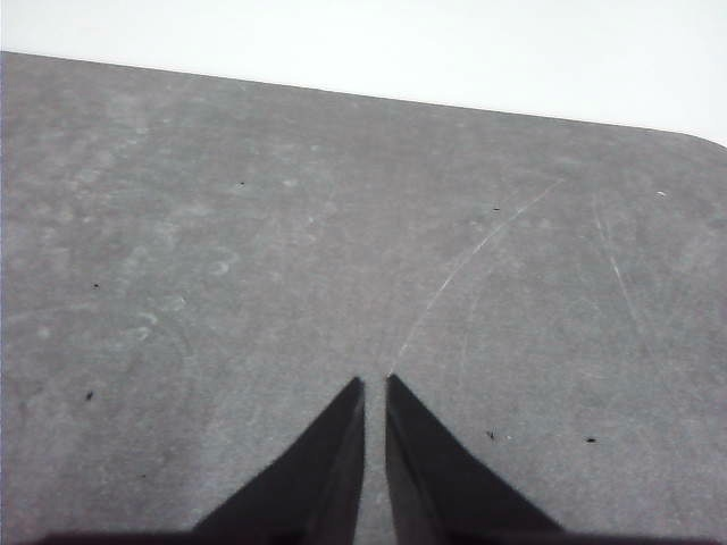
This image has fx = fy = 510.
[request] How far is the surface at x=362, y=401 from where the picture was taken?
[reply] 11.7 cm
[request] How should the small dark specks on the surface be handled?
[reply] Wipe or brush them away gently.
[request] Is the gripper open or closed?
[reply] The gripper looks nearly closed, with only a narrow gap between its fingertips.
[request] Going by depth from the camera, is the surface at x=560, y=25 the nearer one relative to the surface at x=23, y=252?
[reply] No
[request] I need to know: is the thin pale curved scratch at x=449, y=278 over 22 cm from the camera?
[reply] Yes
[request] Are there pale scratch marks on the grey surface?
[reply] Yes, there are.
